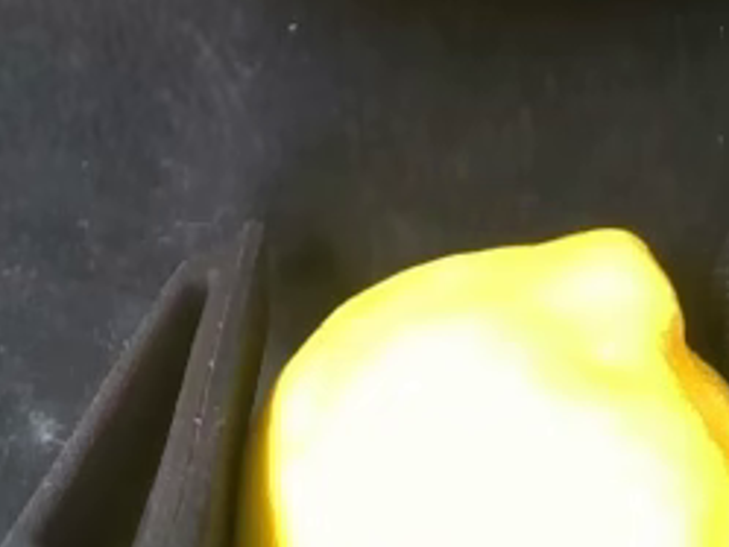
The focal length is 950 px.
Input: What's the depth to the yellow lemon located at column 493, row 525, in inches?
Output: About 3.7 inches
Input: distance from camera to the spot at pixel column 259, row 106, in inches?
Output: About 5.0 inches
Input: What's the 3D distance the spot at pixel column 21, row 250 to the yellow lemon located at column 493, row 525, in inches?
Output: About 3.1 inches
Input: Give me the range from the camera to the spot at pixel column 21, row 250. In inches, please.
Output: About 5.3 inches
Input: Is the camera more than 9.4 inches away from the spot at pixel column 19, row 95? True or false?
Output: False
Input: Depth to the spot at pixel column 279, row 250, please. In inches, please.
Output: About 5.2 inches
